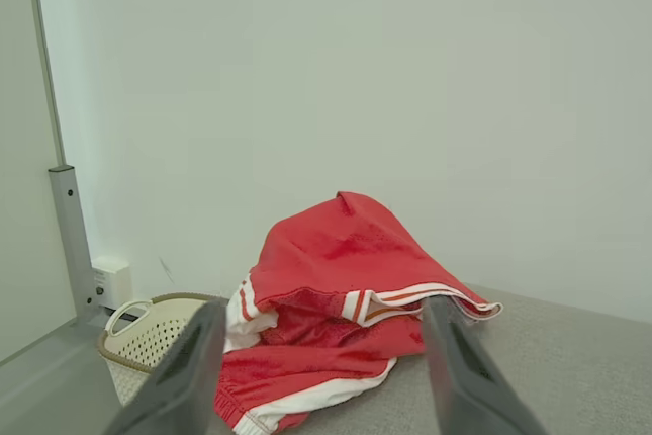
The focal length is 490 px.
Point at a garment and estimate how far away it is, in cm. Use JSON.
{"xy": [323, 306], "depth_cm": 30.7}
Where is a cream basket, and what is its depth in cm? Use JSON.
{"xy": [144, 341], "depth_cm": 88.7}
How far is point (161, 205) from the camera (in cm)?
87.7
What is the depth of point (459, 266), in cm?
68.0
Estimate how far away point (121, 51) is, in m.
0.809
